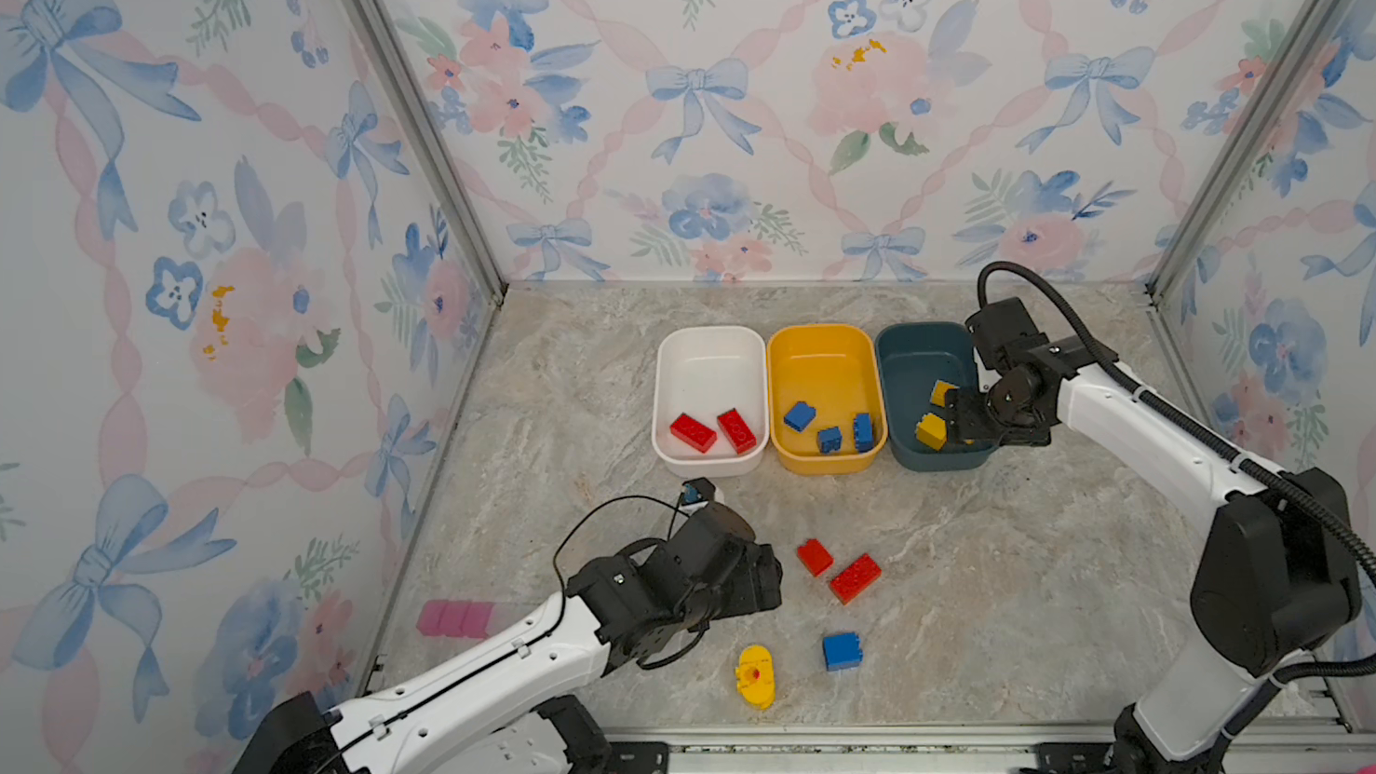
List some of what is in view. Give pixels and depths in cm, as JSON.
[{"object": "small red lego brick", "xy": [816, 559], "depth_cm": 91.3}, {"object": "blue lego brick", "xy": [843, 651], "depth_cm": 84.3}, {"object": "yellow plastic container", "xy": [827, 400], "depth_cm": 106.2}, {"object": "blue lego brick", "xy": [802, 414], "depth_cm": 104.9}]
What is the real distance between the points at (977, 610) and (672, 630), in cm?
44.9
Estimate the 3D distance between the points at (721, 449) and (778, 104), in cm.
50.8
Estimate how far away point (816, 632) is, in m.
0.86
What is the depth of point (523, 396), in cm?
108.7
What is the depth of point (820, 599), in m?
0.89
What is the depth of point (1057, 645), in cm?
85.3
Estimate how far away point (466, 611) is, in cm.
85.4
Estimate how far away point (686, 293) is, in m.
1.22
